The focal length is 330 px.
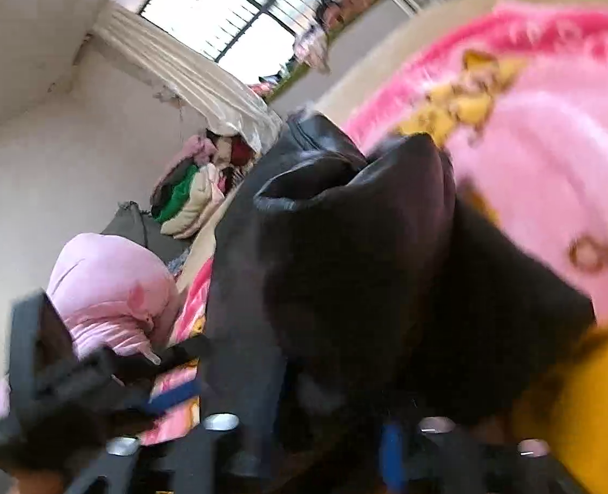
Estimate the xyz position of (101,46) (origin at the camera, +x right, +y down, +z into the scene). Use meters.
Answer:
(-2.041, -2.051, 2.399)

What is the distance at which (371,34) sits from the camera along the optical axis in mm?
2271

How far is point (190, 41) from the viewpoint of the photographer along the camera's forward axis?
2.956m

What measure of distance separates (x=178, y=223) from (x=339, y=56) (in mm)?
1838

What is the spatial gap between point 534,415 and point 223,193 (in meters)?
2.178

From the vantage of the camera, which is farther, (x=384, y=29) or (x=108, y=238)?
(x=384, y=29)

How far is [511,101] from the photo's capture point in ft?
0.786

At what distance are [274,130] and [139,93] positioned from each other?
141.8 cm

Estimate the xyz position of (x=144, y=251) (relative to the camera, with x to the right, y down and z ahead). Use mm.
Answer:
(-562, 7, 1072)

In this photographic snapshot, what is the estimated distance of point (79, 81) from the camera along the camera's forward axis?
2578 mm

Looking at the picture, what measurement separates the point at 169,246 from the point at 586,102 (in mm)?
2325

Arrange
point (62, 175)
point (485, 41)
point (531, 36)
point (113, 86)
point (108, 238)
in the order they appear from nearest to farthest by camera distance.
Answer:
point (531, 36)
point (485, 41)
point (108, 238)
point (62, 175)
point (113, 86)

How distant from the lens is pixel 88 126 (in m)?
2.627

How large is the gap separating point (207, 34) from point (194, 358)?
3726 millimetres

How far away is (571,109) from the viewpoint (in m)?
0.168

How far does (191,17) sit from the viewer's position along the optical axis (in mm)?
2792

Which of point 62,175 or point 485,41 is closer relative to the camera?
point 485,41

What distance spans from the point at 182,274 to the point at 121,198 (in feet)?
4.652

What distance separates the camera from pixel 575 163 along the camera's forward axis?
0.146 metres

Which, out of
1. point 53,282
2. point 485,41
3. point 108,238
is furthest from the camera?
point 108,238

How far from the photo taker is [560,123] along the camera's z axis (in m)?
0.172

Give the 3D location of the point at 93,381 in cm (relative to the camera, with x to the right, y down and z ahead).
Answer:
(-11.2, 6.7, 13.7)

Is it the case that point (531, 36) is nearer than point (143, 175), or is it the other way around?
point (531, 36)
